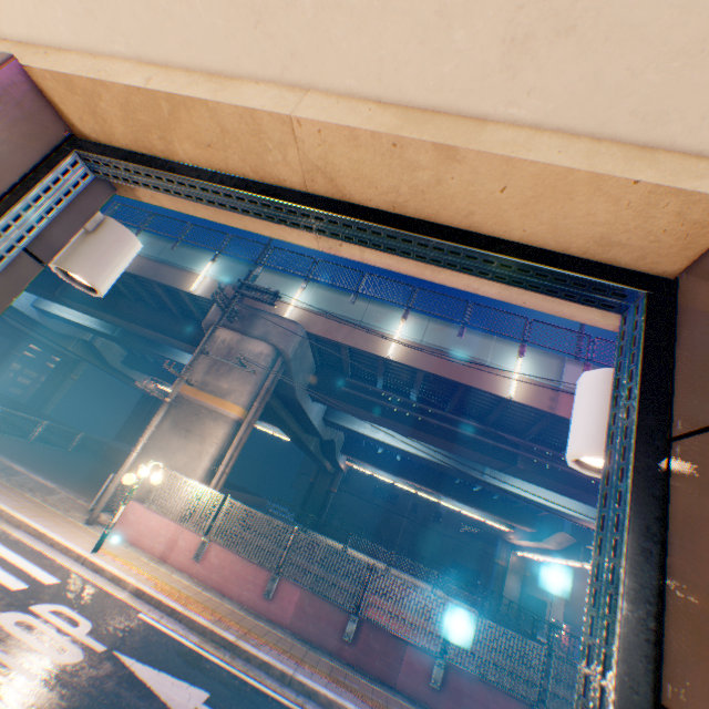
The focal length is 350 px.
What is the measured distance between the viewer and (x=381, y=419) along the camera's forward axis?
1809 centimetres

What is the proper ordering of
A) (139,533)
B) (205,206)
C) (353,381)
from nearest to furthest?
(205,206), (139,533), (353,381)

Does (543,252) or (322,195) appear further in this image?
(322,195)

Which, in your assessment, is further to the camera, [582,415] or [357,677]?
[357,677]

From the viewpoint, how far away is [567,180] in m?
1.01

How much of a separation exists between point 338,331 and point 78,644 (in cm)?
1201

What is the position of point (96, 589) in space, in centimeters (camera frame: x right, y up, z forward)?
(-548, -501, 754)

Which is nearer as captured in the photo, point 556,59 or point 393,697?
point 556,59

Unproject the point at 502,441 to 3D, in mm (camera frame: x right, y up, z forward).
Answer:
(6864, -4036, 16453)

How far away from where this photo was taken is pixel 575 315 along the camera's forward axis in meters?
1.46

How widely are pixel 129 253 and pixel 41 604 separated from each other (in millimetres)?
7680

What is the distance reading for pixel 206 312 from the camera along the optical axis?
19359 millimetres

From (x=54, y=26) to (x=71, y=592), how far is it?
9363 millimetres

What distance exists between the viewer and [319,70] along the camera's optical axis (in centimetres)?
116

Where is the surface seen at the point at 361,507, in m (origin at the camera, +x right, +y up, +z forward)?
(1.02, -21.76, 50.28)

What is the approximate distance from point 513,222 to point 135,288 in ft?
77.2

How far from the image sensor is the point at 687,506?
0.80 m

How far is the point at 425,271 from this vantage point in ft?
5.20

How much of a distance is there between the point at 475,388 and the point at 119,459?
22093mm

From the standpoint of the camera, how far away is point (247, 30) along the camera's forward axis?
3.74 ft

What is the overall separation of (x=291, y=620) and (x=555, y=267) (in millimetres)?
11208

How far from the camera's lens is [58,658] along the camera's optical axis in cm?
520

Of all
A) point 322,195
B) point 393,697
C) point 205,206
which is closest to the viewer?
point 322,195
